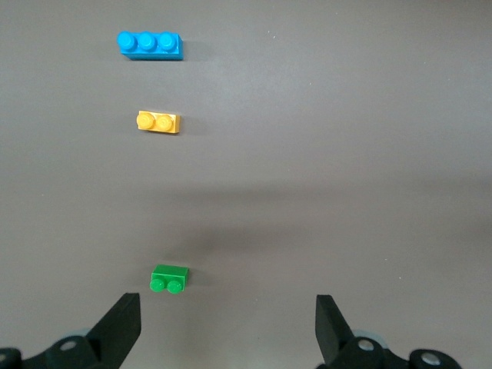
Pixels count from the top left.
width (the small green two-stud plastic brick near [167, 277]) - 66 mm
